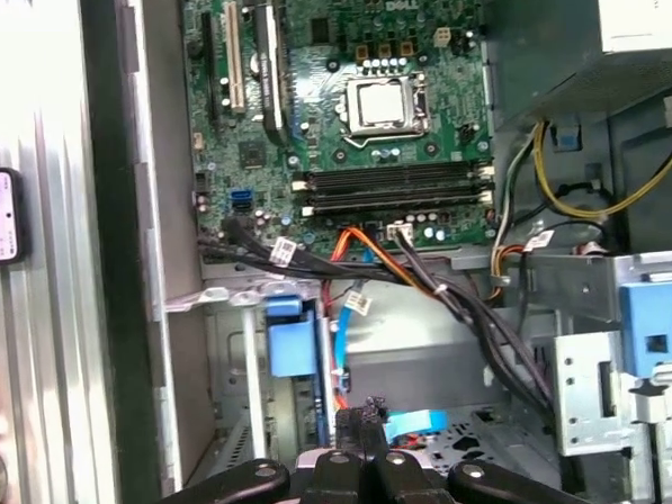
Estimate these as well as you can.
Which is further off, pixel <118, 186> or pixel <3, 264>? pixel <3, 264>
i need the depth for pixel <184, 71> about 364 mm
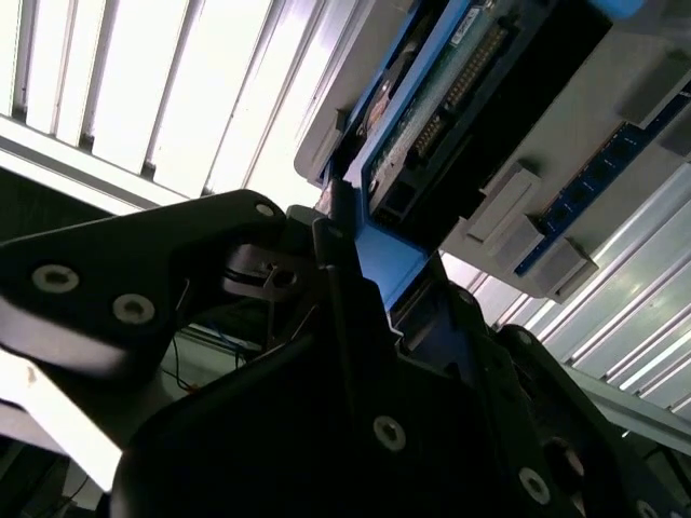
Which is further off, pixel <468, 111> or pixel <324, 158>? pixel <324, 158>
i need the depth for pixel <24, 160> about 270 mm
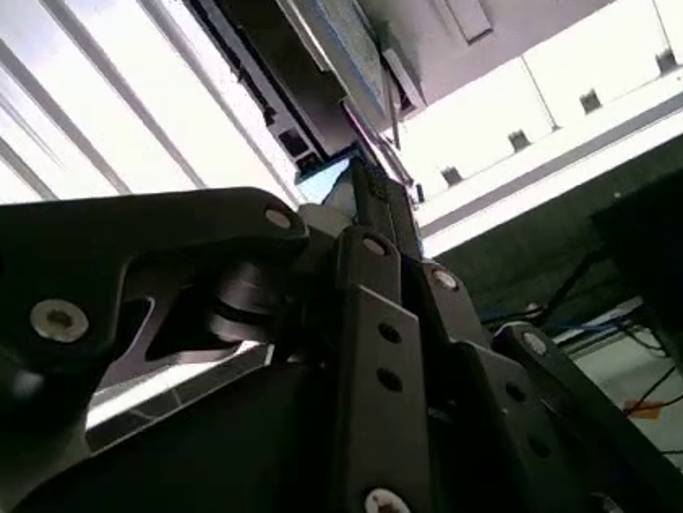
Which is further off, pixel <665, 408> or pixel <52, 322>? pixel <665, 408>
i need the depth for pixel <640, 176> about 1233 mm
